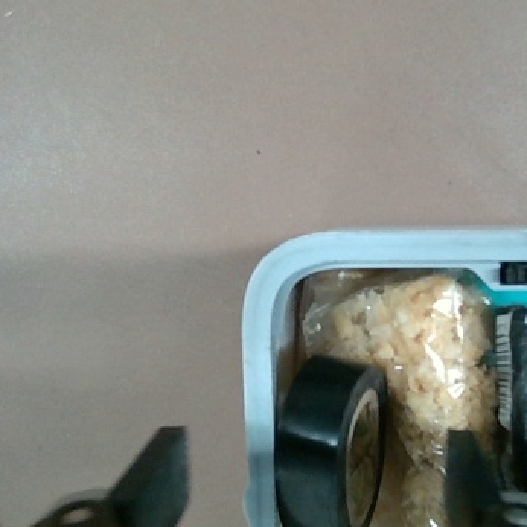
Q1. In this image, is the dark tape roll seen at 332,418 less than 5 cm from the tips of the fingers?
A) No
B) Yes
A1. B

